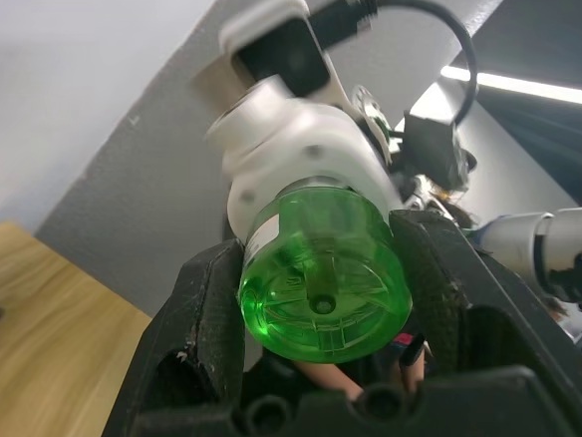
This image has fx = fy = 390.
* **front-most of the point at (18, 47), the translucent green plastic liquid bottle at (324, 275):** translucent green plastic liquid bottle at (324, 275)
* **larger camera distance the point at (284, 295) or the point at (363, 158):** point at (363, 158)
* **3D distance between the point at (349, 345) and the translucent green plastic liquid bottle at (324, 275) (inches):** 0.8
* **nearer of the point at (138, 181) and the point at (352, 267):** point at (352, 267)
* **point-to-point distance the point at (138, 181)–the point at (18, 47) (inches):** 15.4
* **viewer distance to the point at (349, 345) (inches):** 4.0
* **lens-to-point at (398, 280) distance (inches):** 3.8
